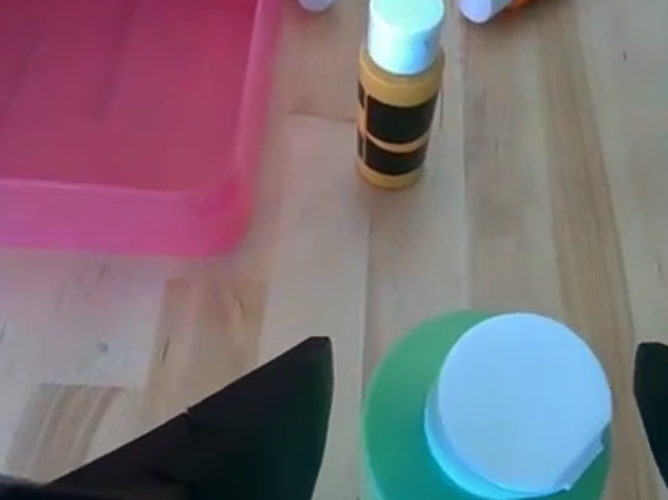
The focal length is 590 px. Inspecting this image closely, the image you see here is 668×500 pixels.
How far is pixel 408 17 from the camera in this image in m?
0.20

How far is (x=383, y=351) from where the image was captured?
0.25 metres

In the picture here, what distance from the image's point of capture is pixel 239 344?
25.7 centimetres

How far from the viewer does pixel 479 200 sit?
0.929 ft

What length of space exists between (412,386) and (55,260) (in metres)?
0.21

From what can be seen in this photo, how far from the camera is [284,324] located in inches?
10.24

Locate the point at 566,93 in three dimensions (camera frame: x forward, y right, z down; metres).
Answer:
(0.311, 0.128, -0.087)

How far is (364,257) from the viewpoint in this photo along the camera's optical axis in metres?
0.27

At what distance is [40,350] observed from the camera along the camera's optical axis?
259 mm

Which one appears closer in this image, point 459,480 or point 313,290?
point 459,480

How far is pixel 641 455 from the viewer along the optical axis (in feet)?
0.75

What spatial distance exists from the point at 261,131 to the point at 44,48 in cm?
12.7

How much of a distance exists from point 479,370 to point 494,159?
0.23m

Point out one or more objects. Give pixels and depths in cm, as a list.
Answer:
- white-capped green bottle [486, 444]: 8.2 cm

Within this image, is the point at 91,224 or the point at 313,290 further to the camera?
the point at 313,290

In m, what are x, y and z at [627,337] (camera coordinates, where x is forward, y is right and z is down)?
(0.251, 0.133, 0.040)

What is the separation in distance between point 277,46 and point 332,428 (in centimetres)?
20.3

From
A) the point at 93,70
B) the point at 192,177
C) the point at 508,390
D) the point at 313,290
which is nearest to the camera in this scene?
the point at 508,390
